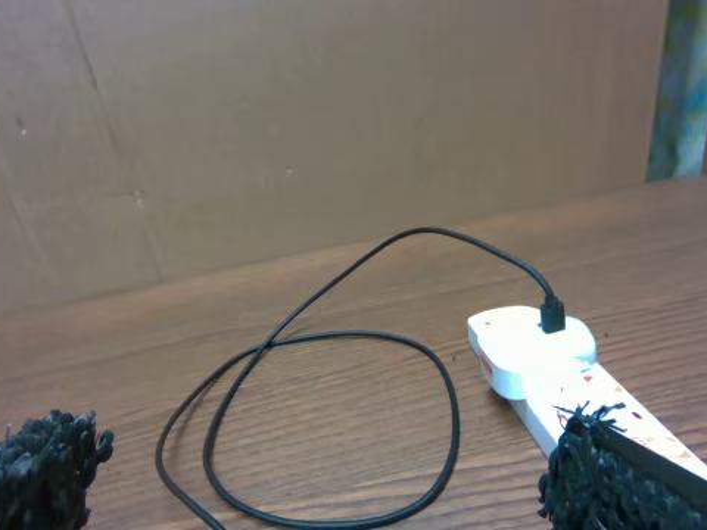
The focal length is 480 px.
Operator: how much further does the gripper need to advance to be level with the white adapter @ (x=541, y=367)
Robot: 0.170 metres
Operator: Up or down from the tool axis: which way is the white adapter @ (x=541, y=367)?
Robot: down
